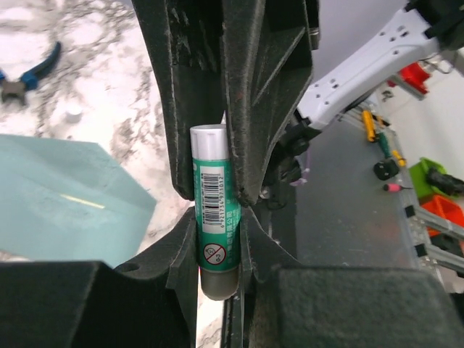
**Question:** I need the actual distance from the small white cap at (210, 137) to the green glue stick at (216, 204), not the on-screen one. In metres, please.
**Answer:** I get 0.027 metres.

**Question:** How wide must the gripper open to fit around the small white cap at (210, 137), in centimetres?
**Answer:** I'd estimate 1.4 centimetres.

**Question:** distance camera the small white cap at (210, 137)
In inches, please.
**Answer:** Estimated at 4.2 inches.

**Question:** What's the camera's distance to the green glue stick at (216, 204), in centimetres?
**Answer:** Around 11.3 centimetres.

